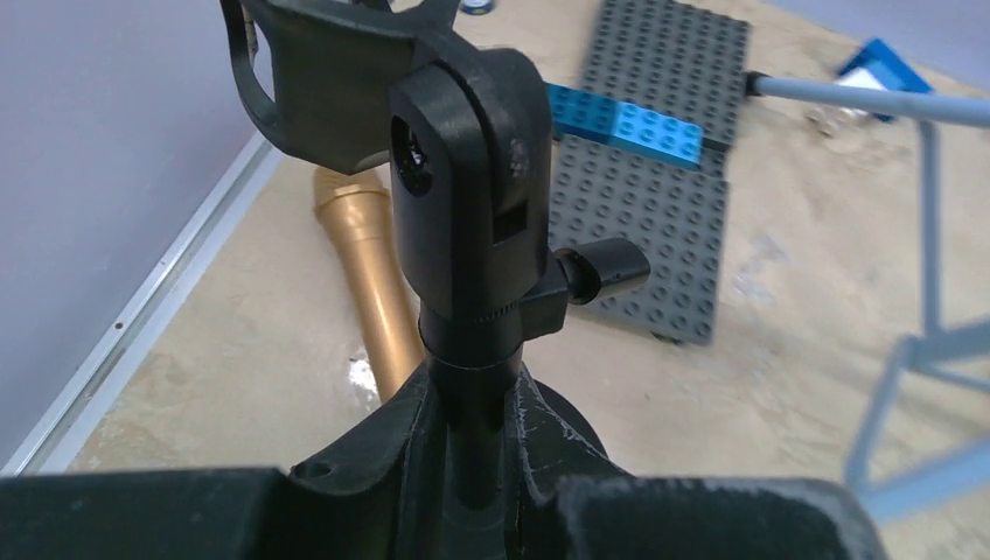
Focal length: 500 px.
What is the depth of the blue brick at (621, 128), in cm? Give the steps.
Actual size: about 3.3 cm
Edges: (617, 148), (627, 103)
Apparent size = sqrt((627 - 617)^2 + (148 - 103)^2) = 46 px
Depth = focal length * actual size / apparent size = 500 * 3.3 / 46 = 35.9 cm
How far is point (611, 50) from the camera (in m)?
0.396
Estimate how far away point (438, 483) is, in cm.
10.0
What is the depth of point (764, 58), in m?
0.438
